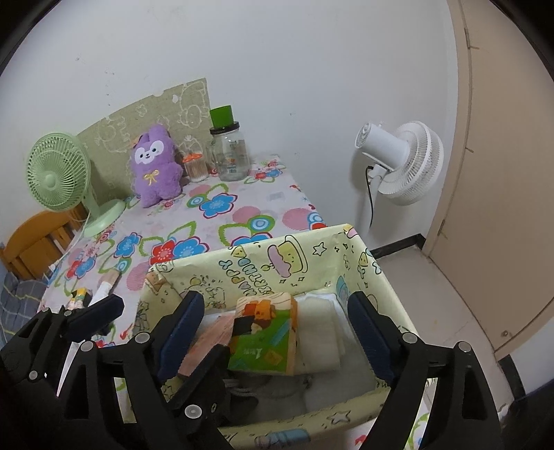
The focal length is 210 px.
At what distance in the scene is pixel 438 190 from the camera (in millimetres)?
885

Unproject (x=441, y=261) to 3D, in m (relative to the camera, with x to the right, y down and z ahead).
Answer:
(0.992, 0.146, 0.983)

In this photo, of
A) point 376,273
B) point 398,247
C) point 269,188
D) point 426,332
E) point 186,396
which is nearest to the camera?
point 186,396

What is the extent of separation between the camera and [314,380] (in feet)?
0.53

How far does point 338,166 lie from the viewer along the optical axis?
72.1 centimetres

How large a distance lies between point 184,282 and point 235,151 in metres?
0.37

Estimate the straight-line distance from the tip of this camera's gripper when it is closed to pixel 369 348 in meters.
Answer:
0.07

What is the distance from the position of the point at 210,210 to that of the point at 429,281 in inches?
47.58

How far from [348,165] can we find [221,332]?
28.50 inches

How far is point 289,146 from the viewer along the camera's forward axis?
0.64m

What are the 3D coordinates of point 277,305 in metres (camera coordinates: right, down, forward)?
(0.002, 0.058, 0.176)

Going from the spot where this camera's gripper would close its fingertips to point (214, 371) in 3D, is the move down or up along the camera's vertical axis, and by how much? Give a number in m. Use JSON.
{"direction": "down", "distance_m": 0.028}

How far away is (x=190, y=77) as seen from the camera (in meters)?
0.43

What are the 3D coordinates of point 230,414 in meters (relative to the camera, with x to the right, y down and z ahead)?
(-0.036, 0.141, 0.124)

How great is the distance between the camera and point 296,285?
214 millimetres

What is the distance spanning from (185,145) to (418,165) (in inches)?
26.33

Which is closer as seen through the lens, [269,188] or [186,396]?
[186,396]

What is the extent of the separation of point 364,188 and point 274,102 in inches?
19.49

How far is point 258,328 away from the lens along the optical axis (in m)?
0.17

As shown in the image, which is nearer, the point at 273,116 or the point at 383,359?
the point at 383,359

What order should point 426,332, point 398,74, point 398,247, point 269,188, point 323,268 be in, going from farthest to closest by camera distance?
1. point 398,247
2. point 426,332
3. point 398,74
4. point 269,188
5. point 323,268

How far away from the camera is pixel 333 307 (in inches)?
7.48

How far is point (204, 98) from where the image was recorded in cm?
48.4

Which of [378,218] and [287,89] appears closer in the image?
[287,89]

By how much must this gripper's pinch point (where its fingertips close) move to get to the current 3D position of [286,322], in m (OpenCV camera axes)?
(0.008, 0.034, 0.036)

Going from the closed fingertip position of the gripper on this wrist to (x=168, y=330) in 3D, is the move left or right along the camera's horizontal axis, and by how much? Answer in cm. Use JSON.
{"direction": "left", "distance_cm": 4.6}

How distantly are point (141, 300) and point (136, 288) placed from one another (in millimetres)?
183
